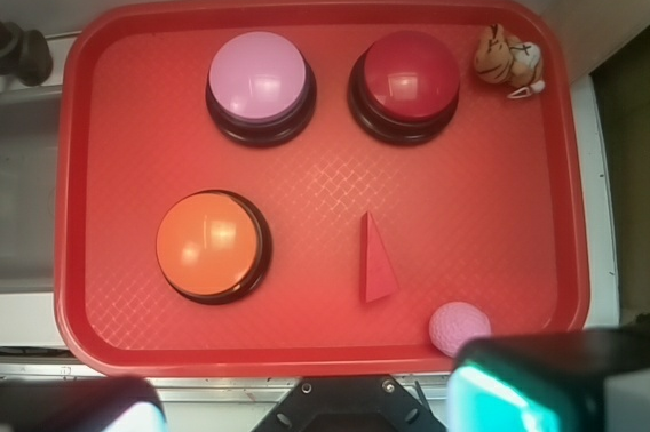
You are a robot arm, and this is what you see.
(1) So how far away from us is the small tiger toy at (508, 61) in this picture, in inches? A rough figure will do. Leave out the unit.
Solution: 11
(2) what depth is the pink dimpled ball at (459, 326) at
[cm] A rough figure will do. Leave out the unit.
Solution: 27
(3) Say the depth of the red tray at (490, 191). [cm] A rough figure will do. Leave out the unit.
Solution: 30
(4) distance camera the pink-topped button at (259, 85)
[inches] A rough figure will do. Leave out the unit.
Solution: 11
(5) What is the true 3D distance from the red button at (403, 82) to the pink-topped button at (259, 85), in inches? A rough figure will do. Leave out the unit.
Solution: 4
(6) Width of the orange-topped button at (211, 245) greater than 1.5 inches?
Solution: Yep.
